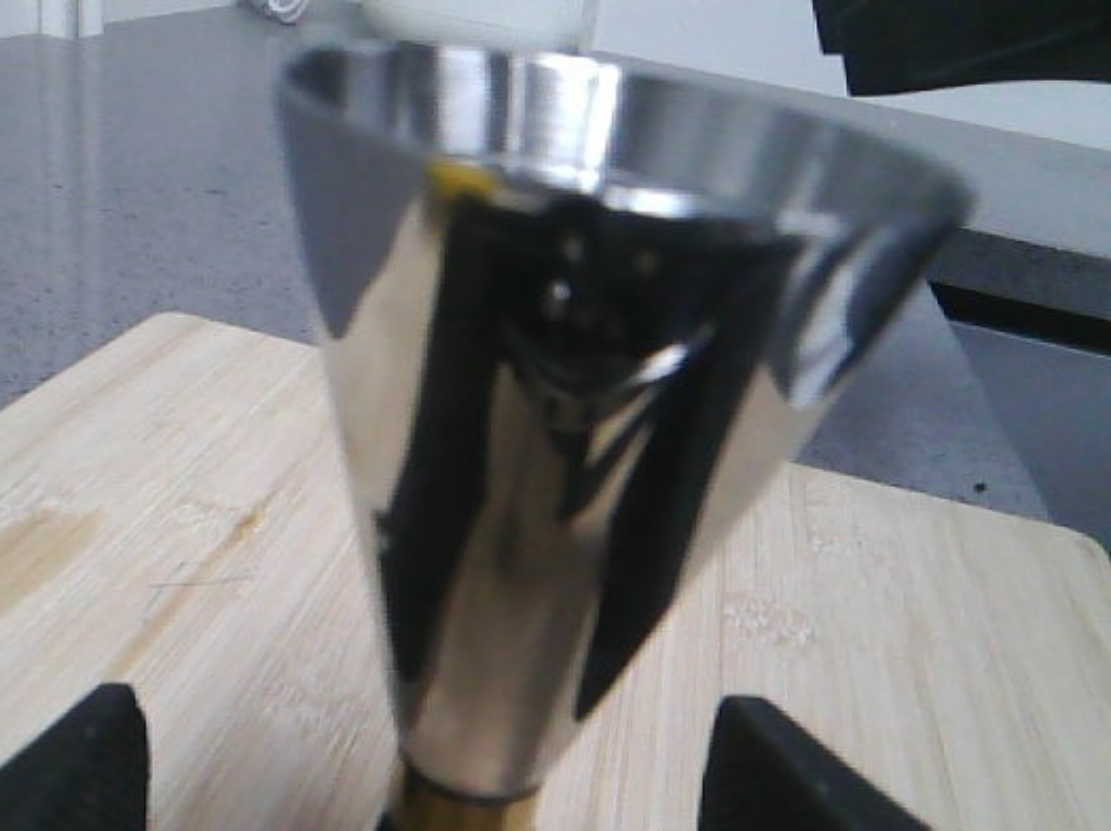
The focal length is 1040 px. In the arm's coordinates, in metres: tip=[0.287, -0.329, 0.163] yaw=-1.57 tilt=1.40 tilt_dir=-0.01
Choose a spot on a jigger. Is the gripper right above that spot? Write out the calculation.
Jigger: at (561, 423)
Spot straight below the gripper: (431, 760)
Offset right in the image ~ 0.001 m
Offset up in the image ~ -0.030 m, ignoring height (the point only appears above the landing spot because of the viewpoint)
Image right, in the arm's axes = (cos(yaw), sin(yaw)) = (cos(-1.57), sin(-1.57)) = (0.001, -1.000)
Image up, in the arm's axes = (-sin(yaw), cos(yaw)) = (1.000, 0.001)
Move = offset right * image right + offset up * image up = 0.001 * (0.001, -1.000) + (-0.030) * (1.000, 0.001) = (-0.030, -0.001) m
New position = tip + move = (0.287, -0.329) + (-0.030, -0.001) = (0.257, -0.330) m
Length of the move = sqrt((-0.030)**2 + (-0.001)**2) = 0.030 m
Lined up (within 0.02 m)? 0.030 >= 0.02, so no
